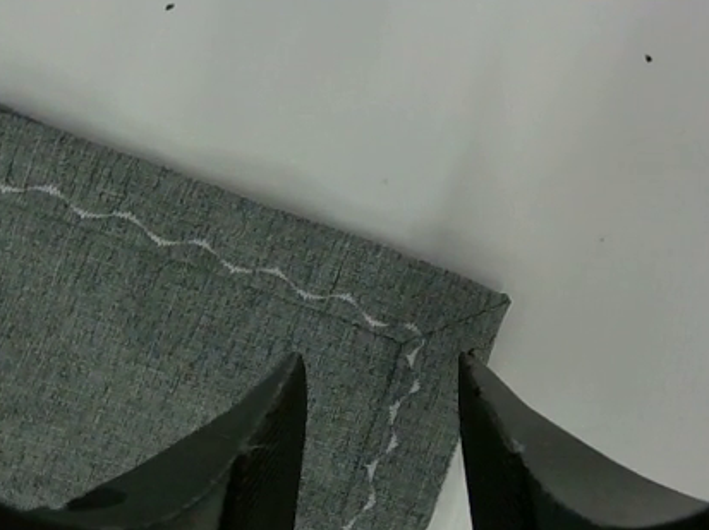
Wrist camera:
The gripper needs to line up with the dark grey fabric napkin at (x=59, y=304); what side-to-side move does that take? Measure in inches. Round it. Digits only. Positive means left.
4

